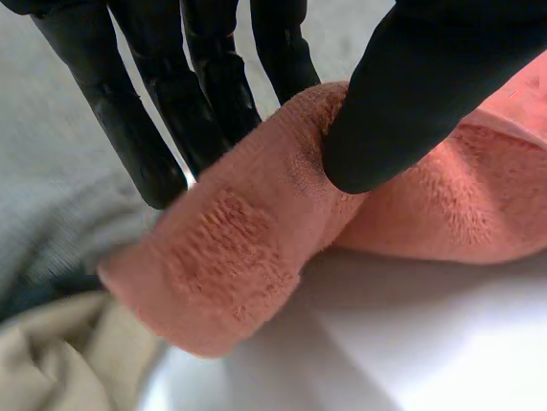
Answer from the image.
the depth at the beige cloth @ (34, 372)?
206 mm.
camera to the spot at pixel (358, 353) distance pls
207 mm.
As seen in the photo, which lies farther from the camera: the spot at pixel (194, 364) or the spot at pixel (0, 29)?
The spot at pixel (0, 29).
Is the spot at pixel (414, 376) further away from the camera than the spot at pixel (52, 70)? (Y/N)
N.
Where along the depth axis is the spot at pixel (73, 269), counting from the camera?
259 mm.
